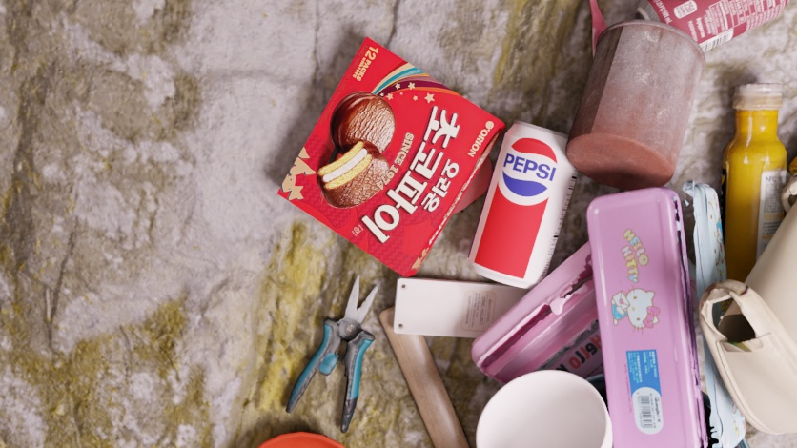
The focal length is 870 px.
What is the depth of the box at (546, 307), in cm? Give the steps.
Opposite edges: (585, 243), (585, 377)
Real size ~ 11.9 cm
Size in pixels = 377 - 243 = 134 px
Distance = focal length * real size / size in pixels = 870 * 11.9 / 134 = 77.3 cm
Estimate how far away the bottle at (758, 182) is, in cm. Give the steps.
Opposite edges: (743, 84), (743, 281)
Real size ~ 17.1 cm
Size in pixels = 281 - 84 = 197 px
Distance = focal length * real size / size in pixels = 870 * 17.1 / 197 = 75.5 cm
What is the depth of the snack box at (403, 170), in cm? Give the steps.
Opposite edges: (436, 81), (341, 236)
Real size ~ 15.6 cm
Size in pixels = sqrt((436 - 341)**2 + (236 - 81)**2) = 182 px
Distance = focal length * real size / size in pixels = 870 * 15.6 / 182 = 74.6 cm
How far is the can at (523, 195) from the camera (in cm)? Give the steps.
Opposite edges: (547, 129), (503, 284)
Real size ~ 13.9 cm
Size in pixels = sqrt((547 - 503)**2 + (284 - 129)**2) = 161 px
Distance = focal length * real size / size in pixels = 870 * 13.9 / 161 = 75.1 cm
